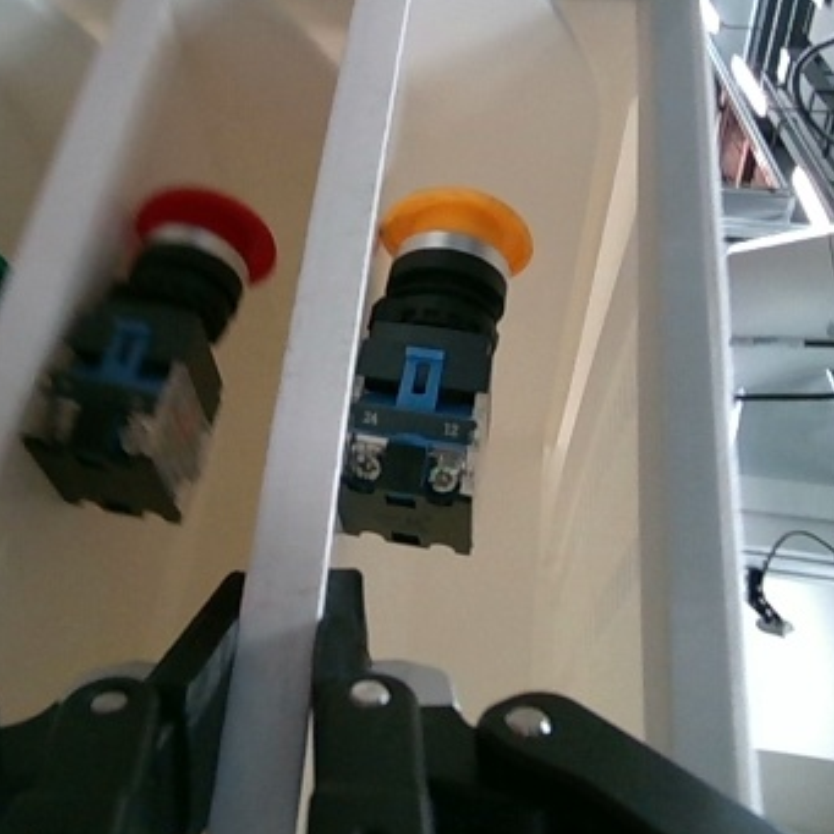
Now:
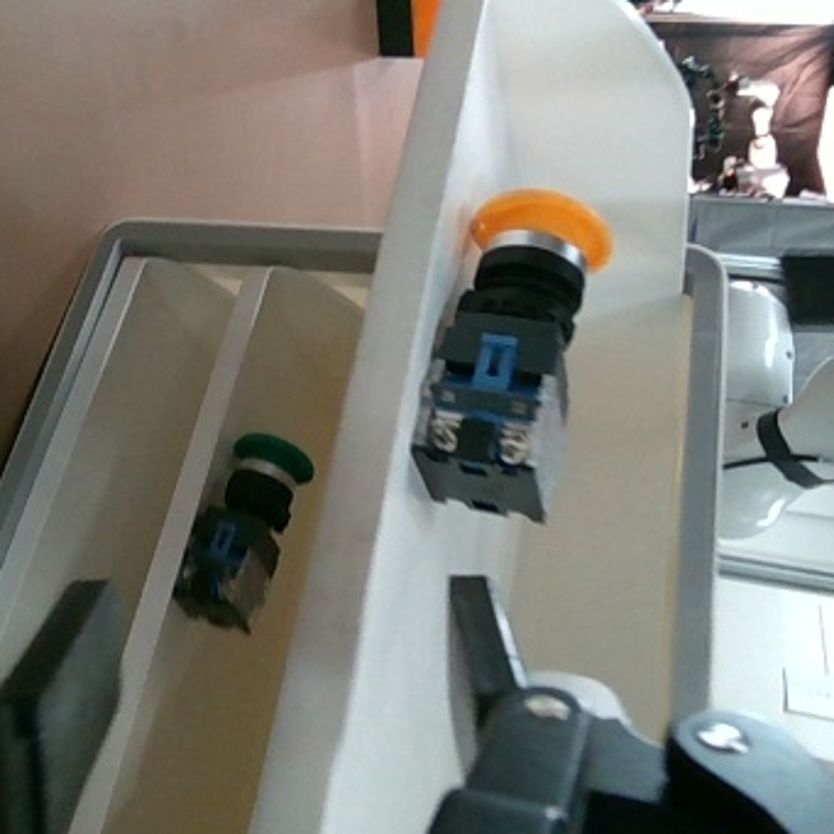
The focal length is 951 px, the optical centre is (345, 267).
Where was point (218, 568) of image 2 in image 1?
out of view
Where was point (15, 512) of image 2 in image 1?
out of view
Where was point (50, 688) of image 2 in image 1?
on the gripper
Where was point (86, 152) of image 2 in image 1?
out of view
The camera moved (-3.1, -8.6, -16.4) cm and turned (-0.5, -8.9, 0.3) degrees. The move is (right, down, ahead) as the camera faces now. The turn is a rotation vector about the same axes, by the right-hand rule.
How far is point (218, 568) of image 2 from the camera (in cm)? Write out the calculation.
Match in image 1: out of view, so can't triangulate
Estimated depth ~ 37.9 cm
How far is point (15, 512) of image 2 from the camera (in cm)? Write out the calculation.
Match in image 1: out of view, so can't triangulate
Estimated depth ~ 39.7 cm
